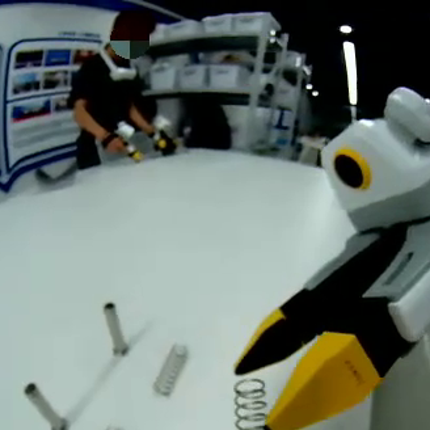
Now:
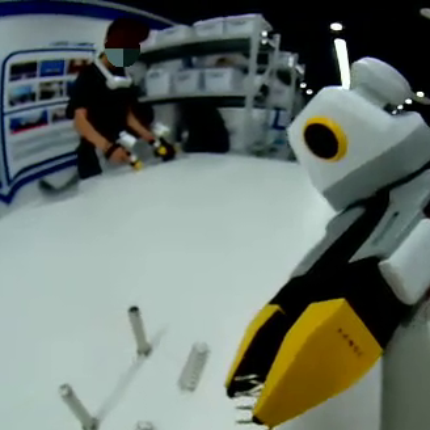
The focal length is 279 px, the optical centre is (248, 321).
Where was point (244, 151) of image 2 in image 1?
[246, 149]
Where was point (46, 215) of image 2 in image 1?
[41, 205]
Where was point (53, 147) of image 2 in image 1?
[53, 137]
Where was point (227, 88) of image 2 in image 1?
[232, 85]
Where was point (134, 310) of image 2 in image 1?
[110, 306]
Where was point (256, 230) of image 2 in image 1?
[250, 227]
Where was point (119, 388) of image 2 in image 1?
[93, 388]
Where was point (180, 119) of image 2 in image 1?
[183, 115]
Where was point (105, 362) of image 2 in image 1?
[81, 360]
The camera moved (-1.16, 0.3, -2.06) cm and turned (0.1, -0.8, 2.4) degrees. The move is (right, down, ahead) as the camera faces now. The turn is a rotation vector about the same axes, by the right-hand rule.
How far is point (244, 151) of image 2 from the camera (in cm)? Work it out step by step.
Same point in image 1: (246, 149)
Lens distortion: too large to triangulate
Estimated depth ~ 203.1 cm
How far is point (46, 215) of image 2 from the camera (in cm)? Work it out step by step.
Same point in image 1: (41, 205)
Lens distortion: too large to triangulate
Estimated depth ~ 62.8 cm
